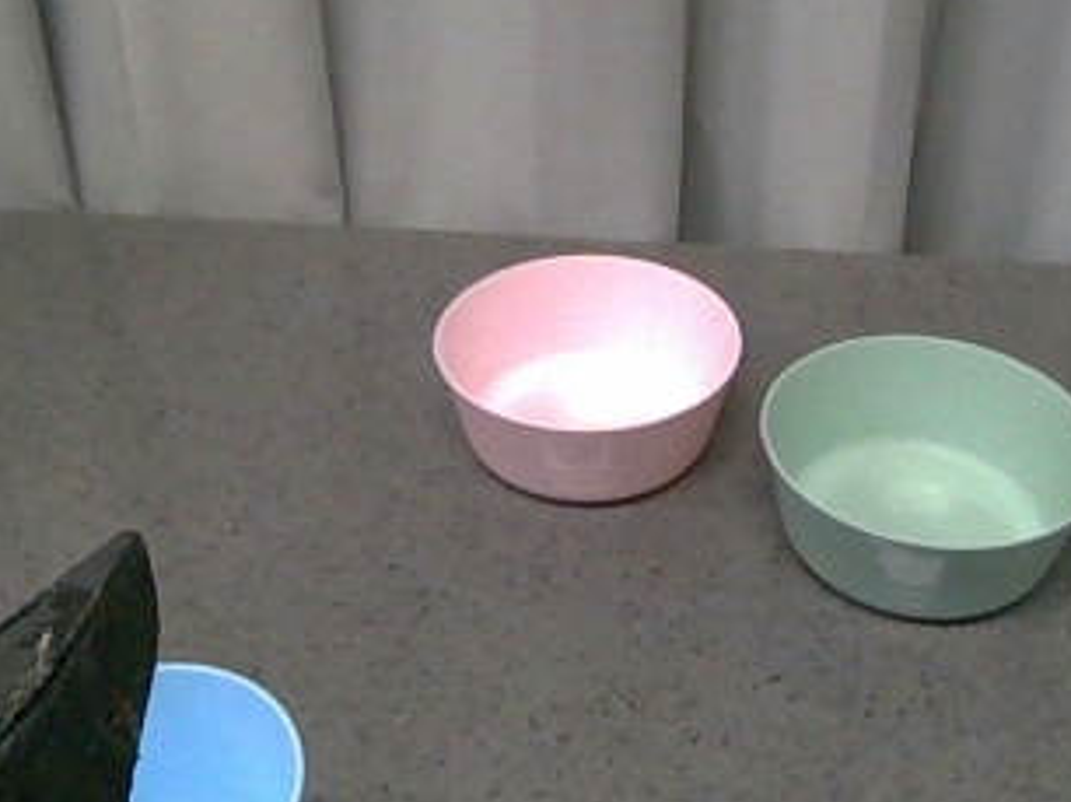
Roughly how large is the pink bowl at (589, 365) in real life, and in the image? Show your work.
Physical size ≈ 11.2 cm
Edges: (446, 379), (729, 379)
Size in pixels = 729 - 446 = 283 px
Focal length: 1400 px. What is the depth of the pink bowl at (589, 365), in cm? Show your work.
Distance from the camera = focal length * physical size / size in pixels = 1400 * 11.2 / 283 = 55.4 cm
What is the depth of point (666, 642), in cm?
46.5
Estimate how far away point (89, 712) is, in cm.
8.9
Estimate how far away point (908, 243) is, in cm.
72.0
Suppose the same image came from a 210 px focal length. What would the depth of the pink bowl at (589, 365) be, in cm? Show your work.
Distance from the camera = focal length * physical size / size in pixels = 210 * 11.2 / 283 = 8.3 cm
